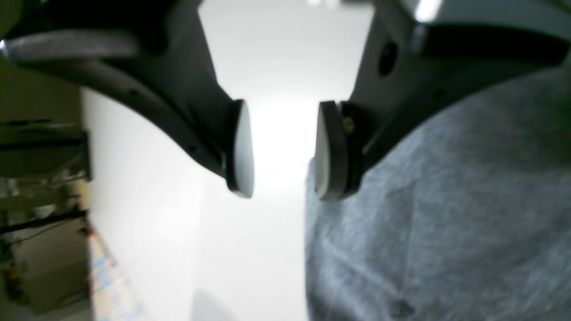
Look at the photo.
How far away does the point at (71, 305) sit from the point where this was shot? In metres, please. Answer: The point at (71, 305) lies at roughly 1.931 m from the camera.
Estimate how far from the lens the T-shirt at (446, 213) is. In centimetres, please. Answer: Seen from the camera, the T-shirt at (446, 213) lies at a depth of 15.3 cm.
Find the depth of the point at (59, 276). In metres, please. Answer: The distance between the lens and the point at (59, 276) is 1.857 m.
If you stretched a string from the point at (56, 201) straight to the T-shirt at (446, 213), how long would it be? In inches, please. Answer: The point at (56, 201) and the T-shirt at (446, 213) sit about 127.1 in from each other.
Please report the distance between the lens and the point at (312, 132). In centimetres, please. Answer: Relative to the camera, the point at (312, 132) sits at a depth of 21.0 cm.
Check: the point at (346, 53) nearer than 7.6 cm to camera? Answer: no
